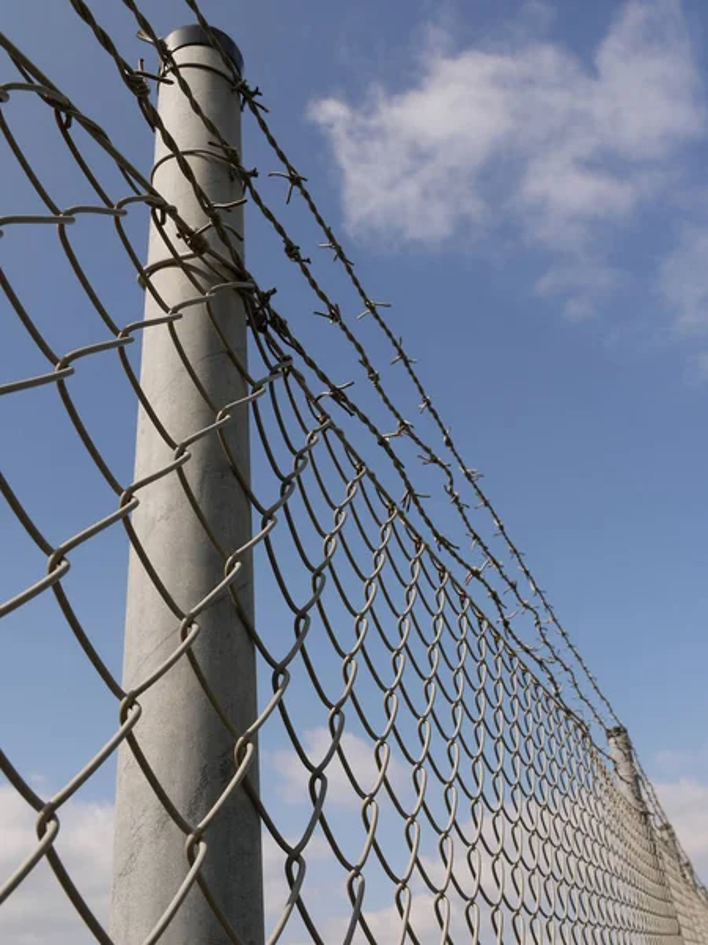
Physically, the metal post cap is about 63 mm in length.
